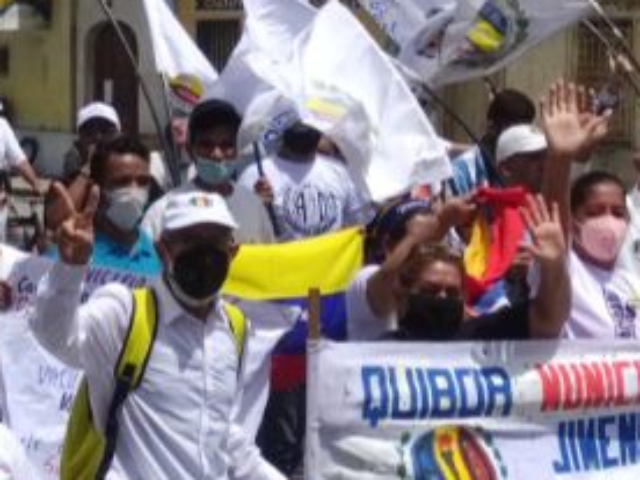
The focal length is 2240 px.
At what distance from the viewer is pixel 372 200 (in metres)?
8.86

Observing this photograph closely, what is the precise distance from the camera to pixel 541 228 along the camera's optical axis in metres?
5.50

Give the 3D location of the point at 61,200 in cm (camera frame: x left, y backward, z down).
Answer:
(65, -565, -10)

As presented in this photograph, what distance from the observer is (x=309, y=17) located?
10.6 metres

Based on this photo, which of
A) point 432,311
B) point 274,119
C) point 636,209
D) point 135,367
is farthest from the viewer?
point 274,119

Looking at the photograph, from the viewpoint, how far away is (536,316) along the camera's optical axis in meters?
5.67

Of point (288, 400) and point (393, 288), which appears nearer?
point (393, 288)

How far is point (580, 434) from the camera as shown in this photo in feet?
18.7

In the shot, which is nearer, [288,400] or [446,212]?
[446,212]

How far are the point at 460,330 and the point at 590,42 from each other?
65.0 feet

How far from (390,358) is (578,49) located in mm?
20516

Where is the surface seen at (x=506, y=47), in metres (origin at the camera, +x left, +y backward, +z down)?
(-0.91, -10.83, -0.93)

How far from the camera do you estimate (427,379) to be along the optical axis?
5.48 m

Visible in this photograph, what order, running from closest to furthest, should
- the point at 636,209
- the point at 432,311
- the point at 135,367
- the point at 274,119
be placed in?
the point at 135,367
the point at 432,311
the point at 636,209
the point at 274,119

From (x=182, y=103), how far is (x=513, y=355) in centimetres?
582

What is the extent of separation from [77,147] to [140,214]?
395cm

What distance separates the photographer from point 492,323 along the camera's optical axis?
5782 millimetres

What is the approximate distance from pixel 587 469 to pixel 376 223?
7.71ft

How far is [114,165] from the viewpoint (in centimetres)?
668

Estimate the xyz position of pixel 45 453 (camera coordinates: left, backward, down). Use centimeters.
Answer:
(93, -769, 72)

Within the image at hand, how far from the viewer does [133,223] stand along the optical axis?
22.8 feet

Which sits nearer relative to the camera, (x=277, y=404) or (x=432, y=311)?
(x=432, y=311)

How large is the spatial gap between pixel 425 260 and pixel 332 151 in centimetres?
356
